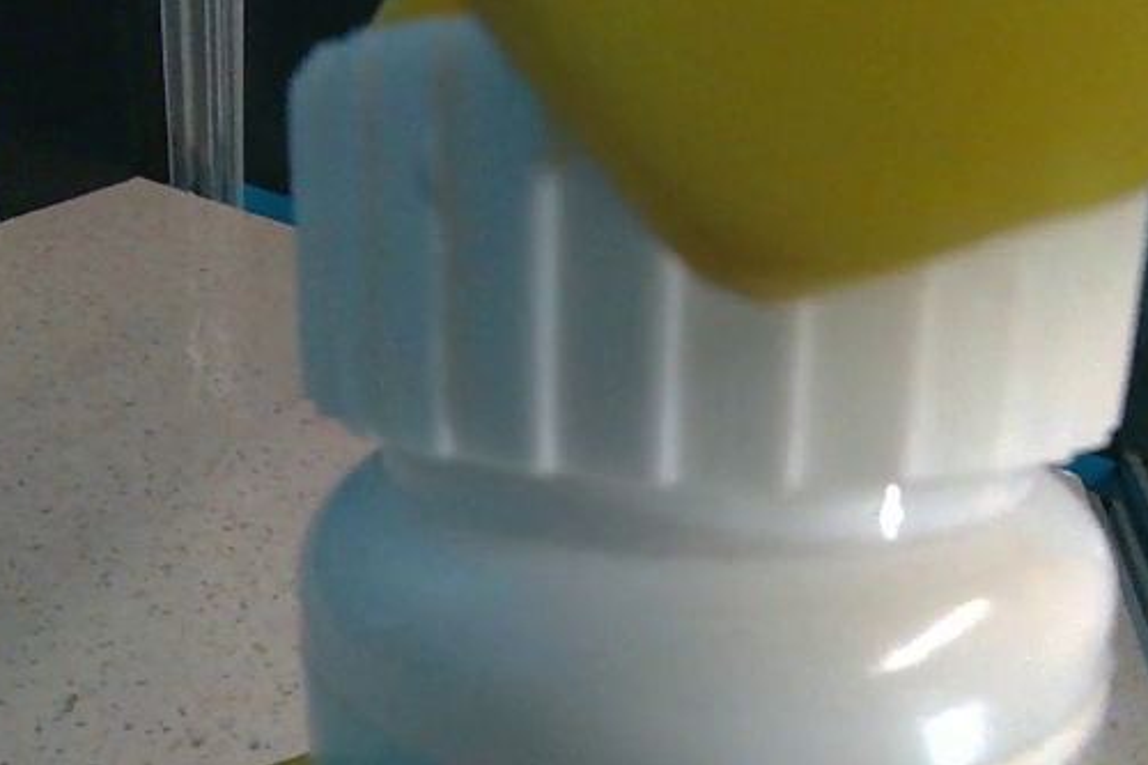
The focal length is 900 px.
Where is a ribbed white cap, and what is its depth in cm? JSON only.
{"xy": [497, 320], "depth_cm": 4.8}
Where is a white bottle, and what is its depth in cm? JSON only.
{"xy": [710, 598], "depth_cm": 4.8}
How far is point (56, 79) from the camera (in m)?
0.552
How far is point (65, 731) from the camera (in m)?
0.283
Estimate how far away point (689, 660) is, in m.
0.047
